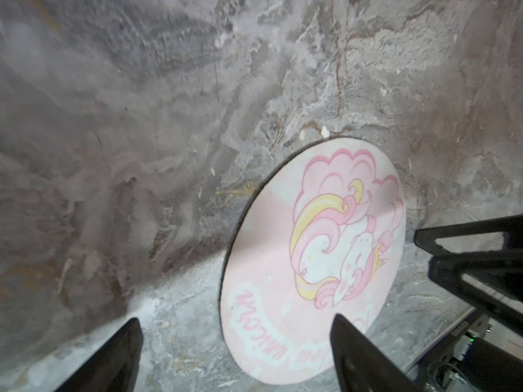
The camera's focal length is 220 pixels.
**Question:** Hey, is the hand aimed at the pink round unicorn coaster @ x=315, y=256 to within about 3 cm? Yes or no?
**Answer:** no

**Question:** With 11 cm more along my pointing direction, would I still be short of the pink round unicorn coaster? Yes or no?
**Answer:** no

